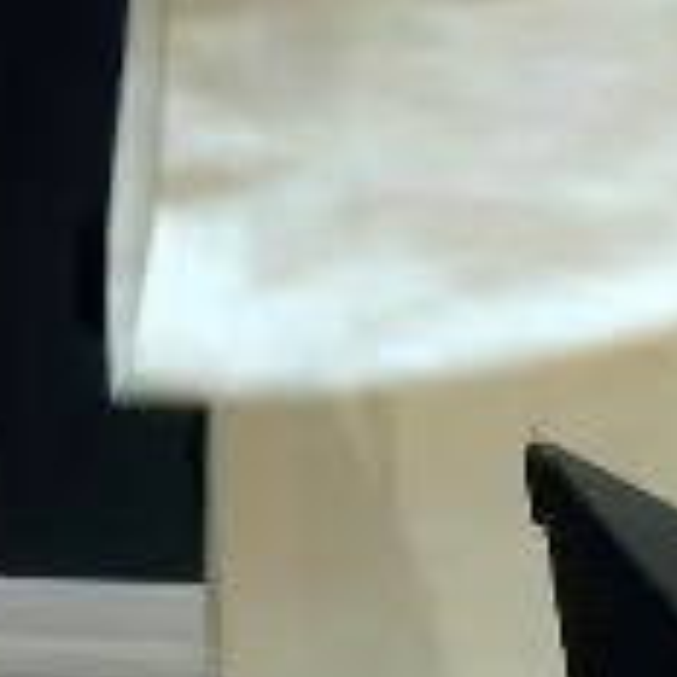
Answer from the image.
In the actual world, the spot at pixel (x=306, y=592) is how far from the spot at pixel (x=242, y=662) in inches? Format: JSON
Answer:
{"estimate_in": 0.9}
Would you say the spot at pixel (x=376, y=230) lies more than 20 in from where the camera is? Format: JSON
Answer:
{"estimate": false}
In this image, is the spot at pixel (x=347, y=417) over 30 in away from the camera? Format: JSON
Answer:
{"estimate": false}
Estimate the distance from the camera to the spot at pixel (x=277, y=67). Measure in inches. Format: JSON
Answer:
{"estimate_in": 12.1}
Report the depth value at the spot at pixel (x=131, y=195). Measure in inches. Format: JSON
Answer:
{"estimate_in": 12.1}
